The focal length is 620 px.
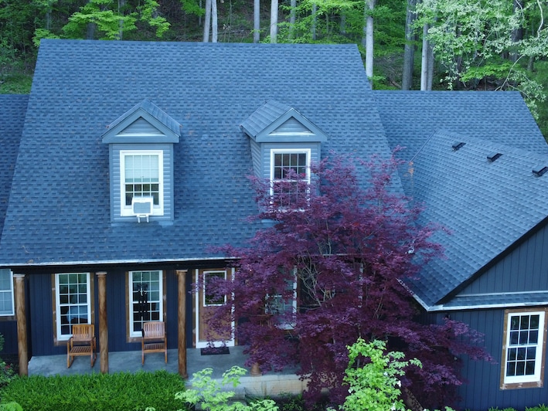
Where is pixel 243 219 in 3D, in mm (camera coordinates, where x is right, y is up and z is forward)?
(-705, -328, 14695)

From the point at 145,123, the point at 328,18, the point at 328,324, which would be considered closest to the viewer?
the point at 328,324

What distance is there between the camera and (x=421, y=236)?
11.4 m

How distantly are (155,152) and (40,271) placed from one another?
3620 mm

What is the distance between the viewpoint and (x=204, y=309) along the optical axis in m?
15.0

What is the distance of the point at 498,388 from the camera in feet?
41.5

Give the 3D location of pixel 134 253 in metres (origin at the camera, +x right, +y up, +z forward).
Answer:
(-3.08, -1.04, 13.94)

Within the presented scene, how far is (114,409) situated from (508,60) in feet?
81.0

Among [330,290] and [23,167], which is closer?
[330,290]

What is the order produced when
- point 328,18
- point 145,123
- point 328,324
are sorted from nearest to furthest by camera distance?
point 328,324
point 145,123
point 328,18

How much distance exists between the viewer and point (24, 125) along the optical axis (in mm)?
15559

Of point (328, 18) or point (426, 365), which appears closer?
point (426, 365)

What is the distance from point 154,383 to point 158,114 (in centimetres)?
611

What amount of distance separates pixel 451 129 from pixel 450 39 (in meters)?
9.14

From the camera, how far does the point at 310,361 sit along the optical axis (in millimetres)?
10990

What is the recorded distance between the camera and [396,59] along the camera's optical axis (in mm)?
35945

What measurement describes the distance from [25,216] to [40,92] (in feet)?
12.0

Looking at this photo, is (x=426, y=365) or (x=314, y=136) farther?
(x=314, y=136)

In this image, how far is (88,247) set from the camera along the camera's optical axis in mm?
13863

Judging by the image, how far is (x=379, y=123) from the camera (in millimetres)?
16709

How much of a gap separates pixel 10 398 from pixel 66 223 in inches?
152

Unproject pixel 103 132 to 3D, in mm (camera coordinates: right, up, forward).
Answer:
(-4222, 1826, 15467)

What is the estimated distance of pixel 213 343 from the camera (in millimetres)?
14908
